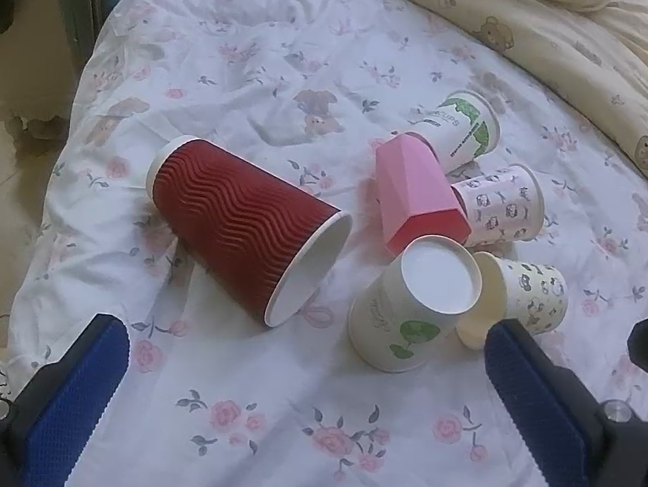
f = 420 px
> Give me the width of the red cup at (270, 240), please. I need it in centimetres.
7.1 centimetres
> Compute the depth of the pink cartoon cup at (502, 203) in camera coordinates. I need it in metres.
0.309 metres
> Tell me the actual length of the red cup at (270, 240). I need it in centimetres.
14.0 centimetres
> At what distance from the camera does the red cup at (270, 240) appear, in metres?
0.231 metres
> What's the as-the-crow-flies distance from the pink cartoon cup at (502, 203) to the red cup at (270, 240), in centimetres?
19.3 centimetres
